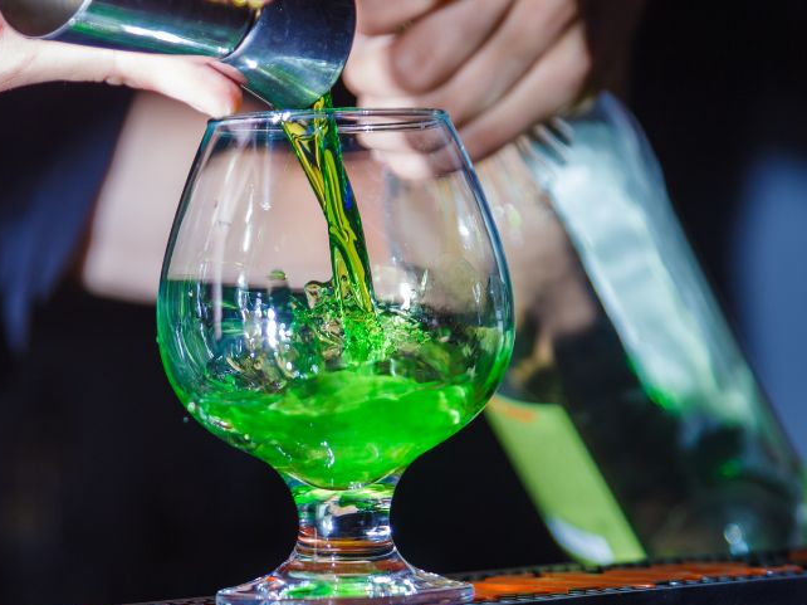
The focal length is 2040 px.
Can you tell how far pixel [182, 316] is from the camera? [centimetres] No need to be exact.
Close to 51 cm.
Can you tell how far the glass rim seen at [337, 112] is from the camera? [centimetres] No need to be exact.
Close to 51 cm.
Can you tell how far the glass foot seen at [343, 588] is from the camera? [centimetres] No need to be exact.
Close to 50 cm.
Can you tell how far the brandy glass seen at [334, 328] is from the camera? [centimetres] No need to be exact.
Close to 51 cm.
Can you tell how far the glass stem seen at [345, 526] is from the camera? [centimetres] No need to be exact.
Close to 52 cm.
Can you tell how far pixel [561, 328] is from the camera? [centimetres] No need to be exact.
Close to 74 cm.
